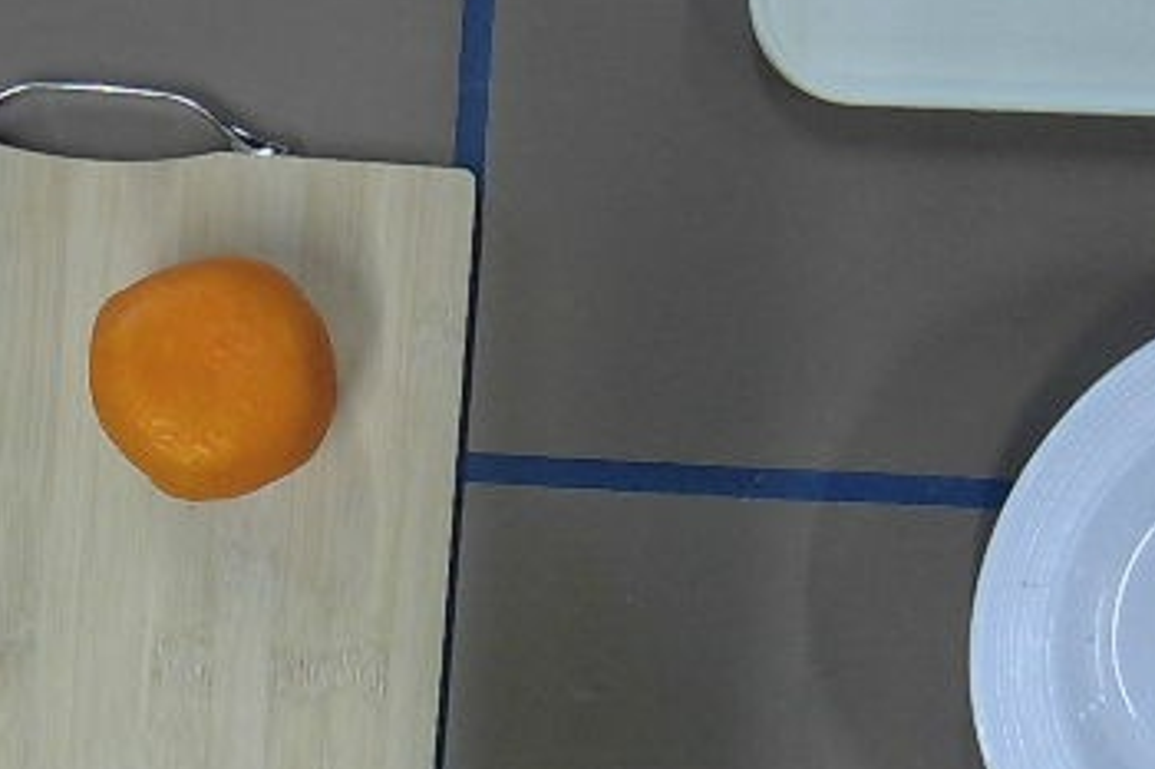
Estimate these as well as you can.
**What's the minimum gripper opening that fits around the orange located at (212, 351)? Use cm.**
7.0 centimetres wide.

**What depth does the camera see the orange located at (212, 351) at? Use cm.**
It's roughly 44.0 centimetres from the lens.

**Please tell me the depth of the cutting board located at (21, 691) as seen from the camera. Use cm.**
I'd estimate 49.6 centimetres.

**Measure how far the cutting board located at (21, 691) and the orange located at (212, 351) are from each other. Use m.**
About 0.138 metres apart.

